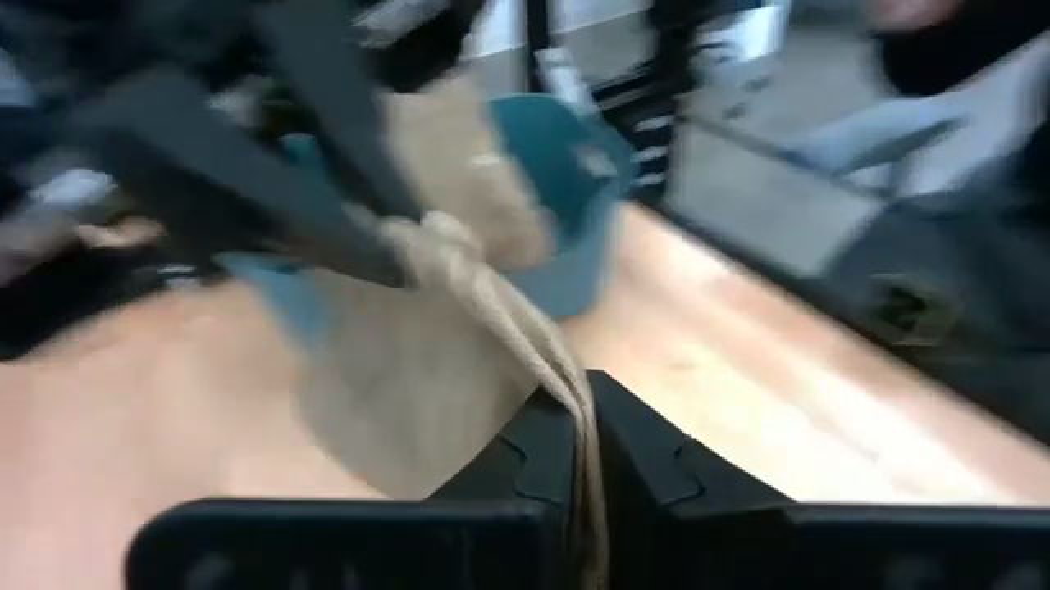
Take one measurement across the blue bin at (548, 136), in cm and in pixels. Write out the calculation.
Real span ≈ 18.4 cm
Opposite edges: (558, 100), (581, 312)
Apparent span = √((581 - 558)² + (312 - 100)²) = 213 px
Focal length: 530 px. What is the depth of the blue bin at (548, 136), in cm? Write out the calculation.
Distance = focal length × real span / apparent span = 530 × 18.4 / 213 = 45.8 cm
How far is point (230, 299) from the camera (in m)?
0.478
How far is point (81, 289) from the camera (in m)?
0.157
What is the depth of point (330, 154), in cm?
15.1
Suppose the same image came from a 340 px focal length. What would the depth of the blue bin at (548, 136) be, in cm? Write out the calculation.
Distance = focal length × real span / apparent span = 340 × 18.4 / 213 = 29.4 cm
